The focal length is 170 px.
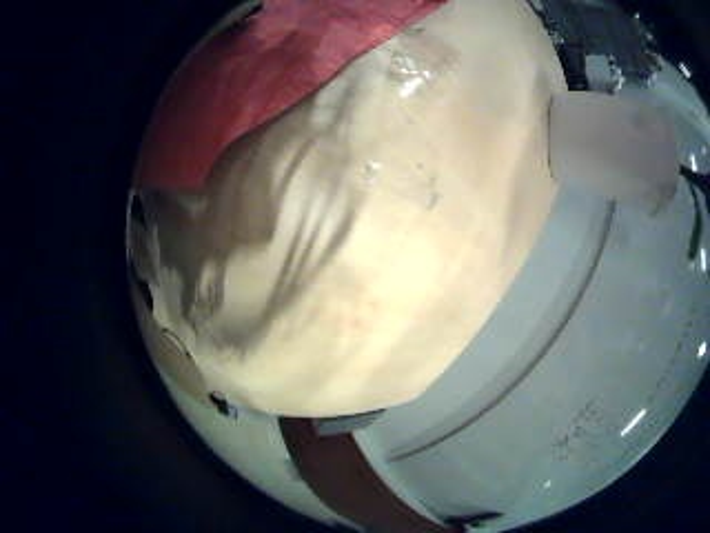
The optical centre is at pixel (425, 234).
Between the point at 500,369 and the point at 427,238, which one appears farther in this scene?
the point at 500,369

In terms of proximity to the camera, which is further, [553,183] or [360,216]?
[553,183]

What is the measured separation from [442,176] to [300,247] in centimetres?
10.4

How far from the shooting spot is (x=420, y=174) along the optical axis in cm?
10.7

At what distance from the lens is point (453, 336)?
0.233 metres

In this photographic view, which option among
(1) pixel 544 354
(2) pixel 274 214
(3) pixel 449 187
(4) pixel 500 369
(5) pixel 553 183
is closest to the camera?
(2) pixel 274 214

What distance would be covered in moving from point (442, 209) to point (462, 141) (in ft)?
0.183

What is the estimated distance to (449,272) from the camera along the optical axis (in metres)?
0.162

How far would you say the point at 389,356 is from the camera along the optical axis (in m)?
0.162

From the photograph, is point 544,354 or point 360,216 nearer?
point 360,216

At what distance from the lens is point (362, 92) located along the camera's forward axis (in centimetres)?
6.8

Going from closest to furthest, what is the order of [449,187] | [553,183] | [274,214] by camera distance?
1. [274,214]
2. [449,187]
3. [553,183]

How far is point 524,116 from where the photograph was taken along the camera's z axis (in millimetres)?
149

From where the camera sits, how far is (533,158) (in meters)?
0.187

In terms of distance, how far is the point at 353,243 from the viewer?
9.8 cm

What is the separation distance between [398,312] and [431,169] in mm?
123

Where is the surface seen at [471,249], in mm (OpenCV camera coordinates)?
(48, 16, 170)

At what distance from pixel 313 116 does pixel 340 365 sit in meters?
0.201

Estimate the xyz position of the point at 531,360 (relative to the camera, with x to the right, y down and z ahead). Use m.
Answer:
(0.420, 0.502, 0.485)

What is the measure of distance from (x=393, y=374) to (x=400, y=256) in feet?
0.623

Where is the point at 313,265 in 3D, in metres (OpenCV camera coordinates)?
(-0.067, 0.018, 0.087)

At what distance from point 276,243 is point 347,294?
5.8 cm

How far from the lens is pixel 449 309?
0.192 m
